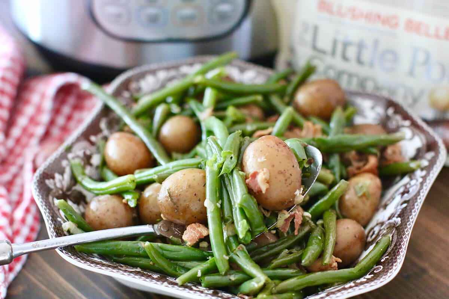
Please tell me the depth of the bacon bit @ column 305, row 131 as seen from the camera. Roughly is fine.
Approx. 43cm

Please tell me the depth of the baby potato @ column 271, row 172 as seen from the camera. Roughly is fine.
Approx. 34cm

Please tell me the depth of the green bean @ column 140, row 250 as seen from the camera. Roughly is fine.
Approx. 36cm

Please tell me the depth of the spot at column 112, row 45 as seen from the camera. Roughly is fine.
Approx. 52cm

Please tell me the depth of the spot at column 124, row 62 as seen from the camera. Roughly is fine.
Approx. 54cm

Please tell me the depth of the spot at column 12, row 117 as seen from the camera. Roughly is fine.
Approx. 51cm

